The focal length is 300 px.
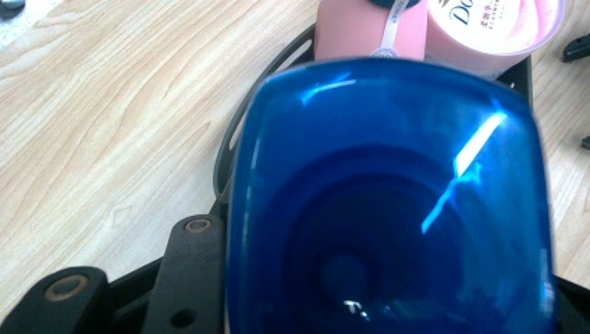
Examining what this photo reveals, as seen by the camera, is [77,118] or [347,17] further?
[77,118]

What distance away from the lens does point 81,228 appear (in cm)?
23.6

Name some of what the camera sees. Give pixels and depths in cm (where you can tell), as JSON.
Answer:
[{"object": "blue cap", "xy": [388, 202]}, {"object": "pink bottle", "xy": [373, 32], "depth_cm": 16.3}, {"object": "Dove jar", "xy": [493, 24], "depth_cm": 19.7}]

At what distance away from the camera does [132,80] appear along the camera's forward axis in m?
0.265

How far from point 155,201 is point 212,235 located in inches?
7.54

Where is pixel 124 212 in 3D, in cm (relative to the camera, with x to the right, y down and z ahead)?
(-13.6, 3.6, 23.9)

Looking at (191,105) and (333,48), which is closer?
(333,48)

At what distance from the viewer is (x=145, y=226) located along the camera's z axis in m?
0.237

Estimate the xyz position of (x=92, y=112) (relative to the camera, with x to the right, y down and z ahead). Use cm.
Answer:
(-17.4, -4.8, 25.8)

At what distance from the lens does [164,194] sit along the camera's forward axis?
24.3 cm

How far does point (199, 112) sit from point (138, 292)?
8.30 inches

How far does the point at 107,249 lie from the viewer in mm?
233

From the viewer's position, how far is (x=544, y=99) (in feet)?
0.870

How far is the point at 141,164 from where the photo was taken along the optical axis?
0.248 m

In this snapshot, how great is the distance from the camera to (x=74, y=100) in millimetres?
260

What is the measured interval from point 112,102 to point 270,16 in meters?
0.161

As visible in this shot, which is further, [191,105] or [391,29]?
[191,105]

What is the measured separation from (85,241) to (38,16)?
216 mm
